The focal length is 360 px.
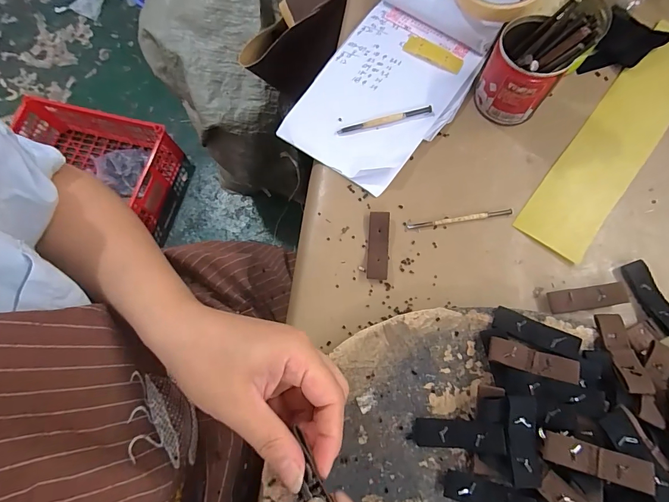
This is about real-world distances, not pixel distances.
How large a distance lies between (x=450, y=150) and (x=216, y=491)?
38.1cm

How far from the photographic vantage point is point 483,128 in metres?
0.372

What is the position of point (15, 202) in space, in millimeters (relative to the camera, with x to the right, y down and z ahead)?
(-207, -31, 235)

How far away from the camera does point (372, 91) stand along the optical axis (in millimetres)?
378

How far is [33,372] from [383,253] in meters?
0.253

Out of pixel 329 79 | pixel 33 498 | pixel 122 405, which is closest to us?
pixel 33 498

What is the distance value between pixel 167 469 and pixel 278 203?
0.924 meters

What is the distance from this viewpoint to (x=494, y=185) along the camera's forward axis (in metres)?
0.351

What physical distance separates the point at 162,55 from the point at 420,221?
30.76 inches

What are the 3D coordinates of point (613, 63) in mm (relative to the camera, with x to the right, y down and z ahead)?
(297, -199, 385)

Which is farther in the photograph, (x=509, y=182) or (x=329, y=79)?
(x=329, y=79)

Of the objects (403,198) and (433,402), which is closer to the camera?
(433,402)

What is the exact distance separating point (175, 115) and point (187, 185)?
0.896 feet

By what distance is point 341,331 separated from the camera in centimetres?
31.6

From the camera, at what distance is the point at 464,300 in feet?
1.052

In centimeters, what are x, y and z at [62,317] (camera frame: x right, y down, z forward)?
(-15.1, 3.7, 20.1)

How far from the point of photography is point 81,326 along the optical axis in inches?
8.35

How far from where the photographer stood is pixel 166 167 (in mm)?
1162

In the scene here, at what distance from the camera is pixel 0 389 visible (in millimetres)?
172

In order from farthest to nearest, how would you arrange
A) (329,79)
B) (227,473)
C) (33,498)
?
(329,79) → (227,473) → (33,498)

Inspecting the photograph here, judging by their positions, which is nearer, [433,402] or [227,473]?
[433,402]

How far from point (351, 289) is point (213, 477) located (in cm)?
19.9

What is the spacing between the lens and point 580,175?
1.136ft
